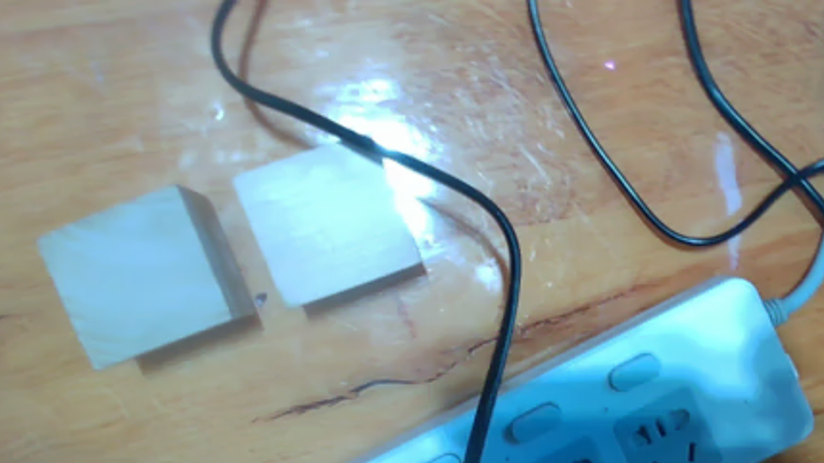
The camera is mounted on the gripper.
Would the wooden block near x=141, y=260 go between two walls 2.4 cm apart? no
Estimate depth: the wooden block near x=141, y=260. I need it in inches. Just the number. 11.3
